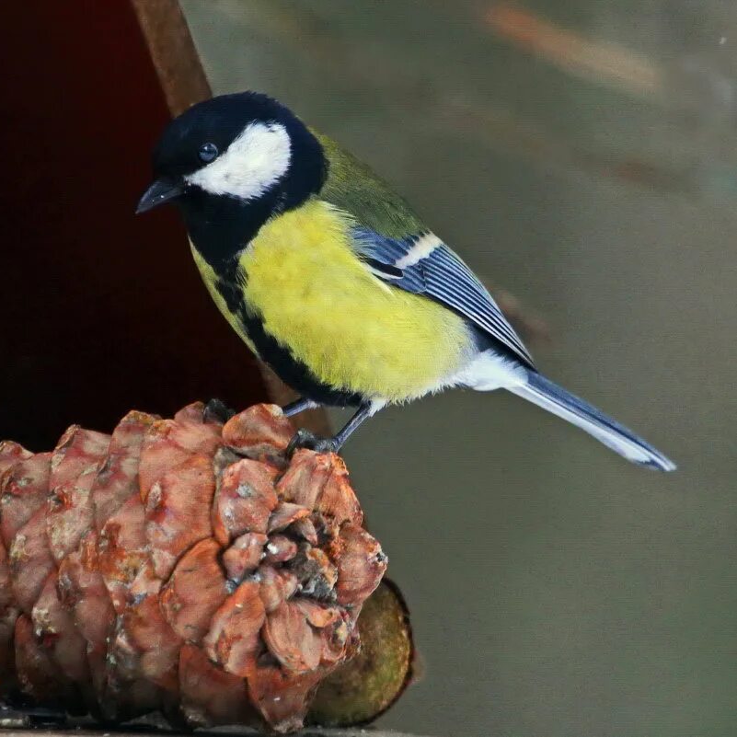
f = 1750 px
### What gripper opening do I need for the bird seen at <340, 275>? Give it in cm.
4.4 centimetres

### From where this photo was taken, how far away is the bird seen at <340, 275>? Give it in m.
0.360 metres

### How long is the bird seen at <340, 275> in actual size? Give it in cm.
12.7 centimetres

